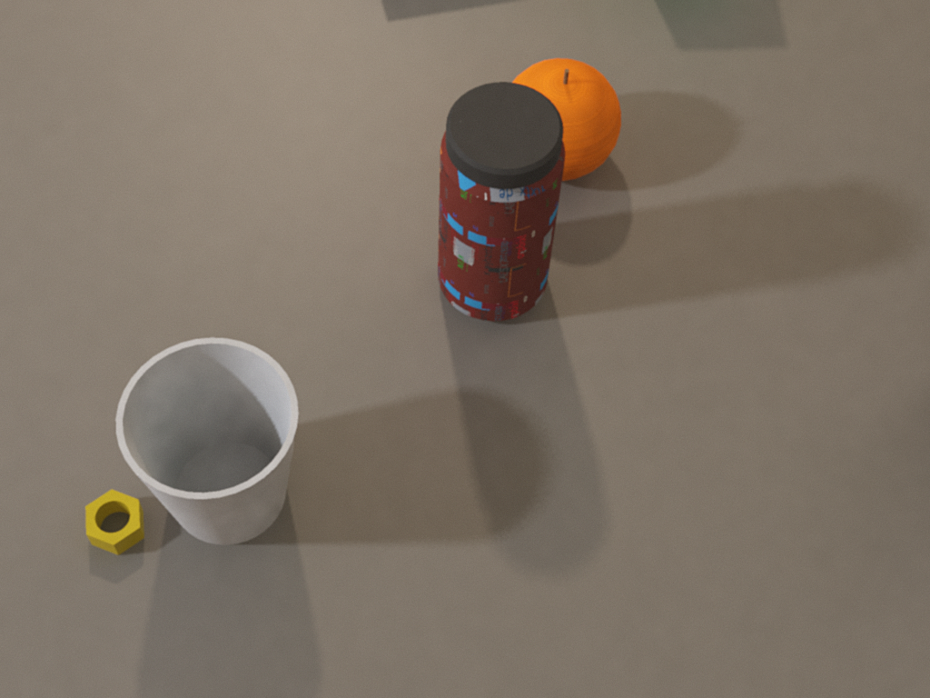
The nut at pixel 107,508 is how far from the camera? I need it in cm. ~70.3 centimetres
I'm wondering how far the jar at pixel 499,199 is from the cup at pixel 212,435. I need it in cm. ~19.0 centimetres
Length of the straight line joining point 542,182 and the nut at pixel 107,508? I need it in cm. ~26.6 centimetres
Is point 598,111 nearer than 50 centimetres to the camera or not? No
